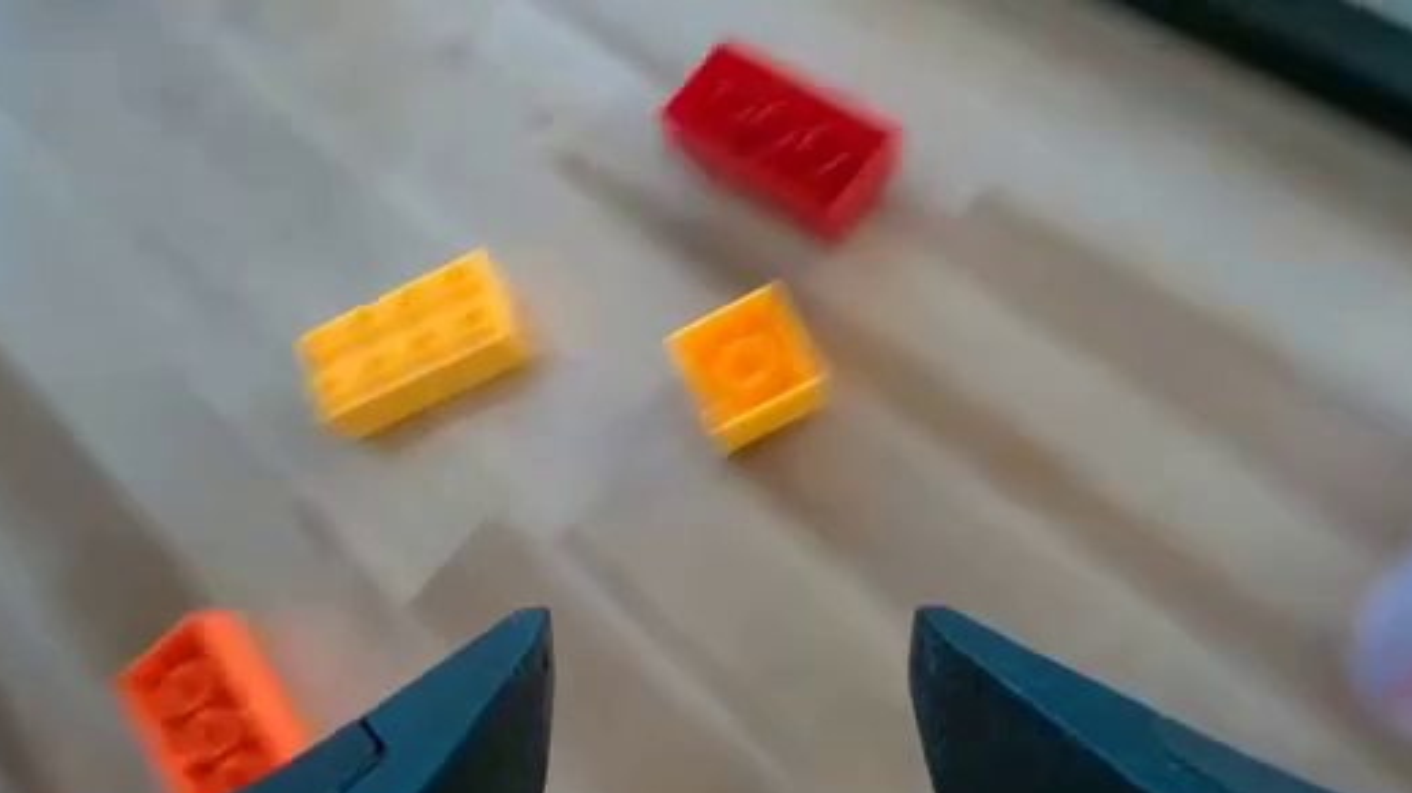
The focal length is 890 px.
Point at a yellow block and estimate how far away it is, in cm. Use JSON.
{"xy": [415, 344], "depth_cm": 26.3}
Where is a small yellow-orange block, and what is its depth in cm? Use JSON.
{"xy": [742, 366], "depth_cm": 23.9}
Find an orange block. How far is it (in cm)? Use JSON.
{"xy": [205, 701], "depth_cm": 24.7}
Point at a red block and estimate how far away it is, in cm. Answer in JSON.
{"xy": [783, 134], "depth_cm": 25.5}
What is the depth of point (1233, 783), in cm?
6.5
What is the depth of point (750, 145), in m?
0.257
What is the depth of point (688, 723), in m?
0.238
